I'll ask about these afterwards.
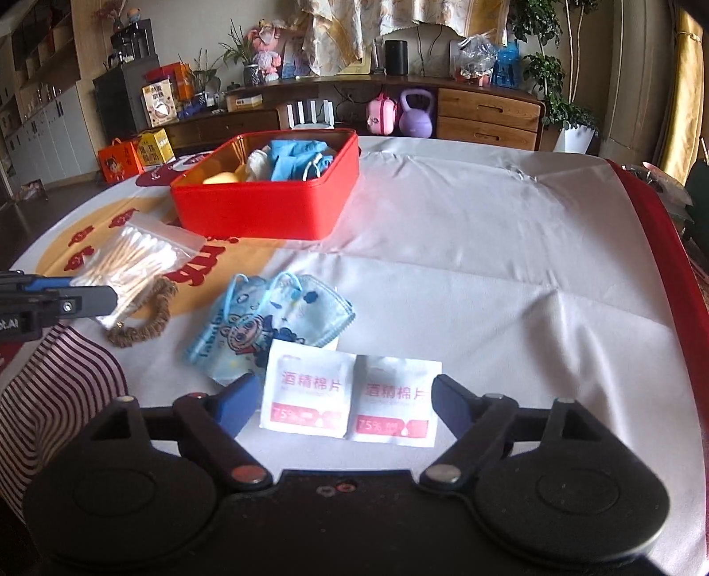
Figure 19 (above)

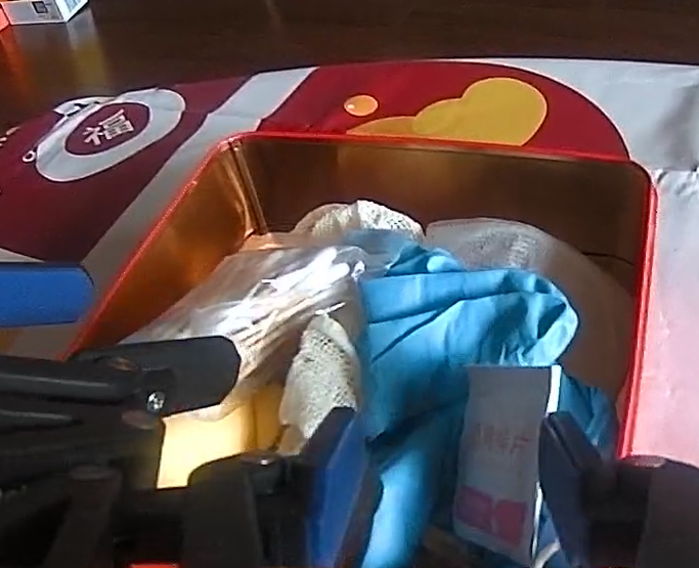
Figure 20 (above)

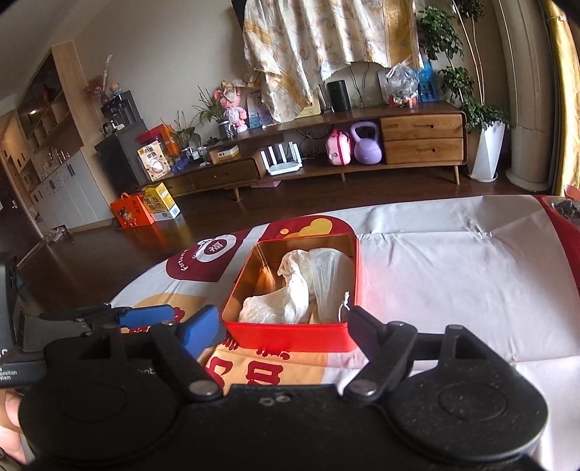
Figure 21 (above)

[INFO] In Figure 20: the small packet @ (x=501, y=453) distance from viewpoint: 7.2 in
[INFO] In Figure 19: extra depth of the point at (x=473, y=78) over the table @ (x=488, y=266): 37.6 in
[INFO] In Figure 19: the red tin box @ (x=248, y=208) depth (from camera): 11.6 in
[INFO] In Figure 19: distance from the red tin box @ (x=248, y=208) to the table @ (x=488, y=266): 8.8 in
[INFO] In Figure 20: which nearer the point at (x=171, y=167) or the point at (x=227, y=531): the point at (x=227, y=531)
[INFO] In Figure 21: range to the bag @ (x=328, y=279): 14.6 in
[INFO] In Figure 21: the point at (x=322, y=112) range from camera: 64.1 in
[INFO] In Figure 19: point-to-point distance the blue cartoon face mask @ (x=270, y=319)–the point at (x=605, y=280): 11.8 in
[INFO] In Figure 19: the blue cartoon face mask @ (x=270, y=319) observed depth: 7.8 in
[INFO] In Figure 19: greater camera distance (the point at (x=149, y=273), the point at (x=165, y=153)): the point at (x=165, y=153)
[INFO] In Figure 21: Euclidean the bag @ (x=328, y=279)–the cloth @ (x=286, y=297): 2.5 in
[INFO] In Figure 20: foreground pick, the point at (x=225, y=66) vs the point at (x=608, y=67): the point at (x=608, y=67)
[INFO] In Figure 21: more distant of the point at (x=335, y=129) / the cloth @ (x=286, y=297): the point at (x=335, y=129)
